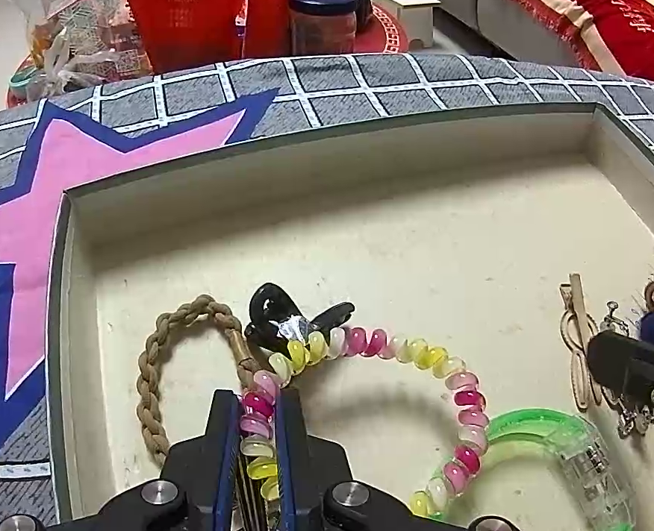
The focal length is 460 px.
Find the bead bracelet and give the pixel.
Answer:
(433, 364)

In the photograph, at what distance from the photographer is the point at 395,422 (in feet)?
0.472

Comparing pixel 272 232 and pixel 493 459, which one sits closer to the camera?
pixel 493 459

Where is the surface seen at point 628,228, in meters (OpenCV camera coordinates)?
(0.166, -0.022, 0.213)

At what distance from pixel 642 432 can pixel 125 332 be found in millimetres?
206

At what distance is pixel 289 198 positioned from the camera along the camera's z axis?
19.5 cm

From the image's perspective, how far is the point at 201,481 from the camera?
0.079m

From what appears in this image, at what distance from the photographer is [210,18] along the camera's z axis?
506 mm

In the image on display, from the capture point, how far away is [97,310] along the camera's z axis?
0.540 feet

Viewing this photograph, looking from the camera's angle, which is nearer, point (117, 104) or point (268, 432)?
point (268, 432)

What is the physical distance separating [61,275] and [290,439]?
0.102 metres

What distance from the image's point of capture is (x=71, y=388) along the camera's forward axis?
0.122 metres

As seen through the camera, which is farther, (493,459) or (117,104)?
(117,104)

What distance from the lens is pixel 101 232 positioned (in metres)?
0.172

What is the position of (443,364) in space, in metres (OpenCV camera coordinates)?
(0.036, 0.030, 0.136)

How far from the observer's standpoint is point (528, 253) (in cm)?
19.4

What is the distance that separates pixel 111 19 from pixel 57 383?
0.622 metres

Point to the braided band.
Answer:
(152, 372)

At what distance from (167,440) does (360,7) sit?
0.824 meters
